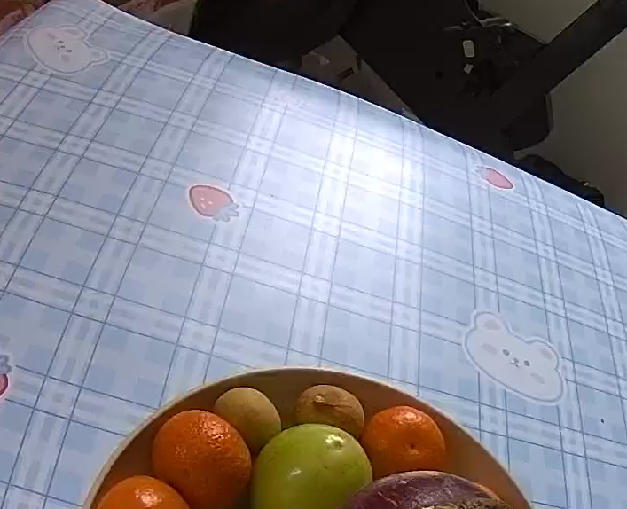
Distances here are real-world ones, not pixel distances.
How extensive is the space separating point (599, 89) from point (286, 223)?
42.47 inches

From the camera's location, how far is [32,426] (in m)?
0.24

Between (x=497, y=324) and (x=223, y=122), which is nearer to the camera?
(x=497, y=324)

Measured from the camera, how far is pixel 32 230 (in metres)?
0.30

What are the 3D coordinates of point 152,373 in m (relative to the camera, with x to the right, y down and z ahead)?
(-0.069, 0.049, 0.275)

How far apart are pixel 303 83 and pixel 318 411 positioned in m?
0.29

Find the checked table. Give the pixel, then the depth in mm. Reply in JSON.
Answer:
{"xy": [268, 266], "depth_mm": 337}

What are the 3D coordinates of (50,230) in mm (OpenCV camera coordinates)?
(-130, -16, 308)

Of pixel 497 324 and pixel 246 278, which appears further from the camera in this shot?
pixel 497 324

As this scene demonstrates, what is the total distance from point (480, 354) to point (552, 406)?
50mm

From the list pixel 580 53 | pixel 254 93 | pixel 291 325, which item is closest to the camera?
pixel 291 325

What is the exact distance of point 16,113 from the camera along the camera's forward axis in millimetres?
358

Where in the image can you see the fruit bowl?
(483,463)

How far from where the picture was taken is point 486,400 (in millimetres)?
321

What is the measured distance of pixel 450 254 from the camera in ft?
1.28

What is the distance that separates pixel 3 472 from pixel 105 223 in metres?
0.14

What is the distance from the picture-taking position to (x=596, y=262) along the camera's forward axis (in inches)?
17.36

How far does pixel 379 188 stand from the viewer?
16.18 inches

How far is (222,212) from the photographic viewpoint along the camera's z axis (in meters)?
0.35
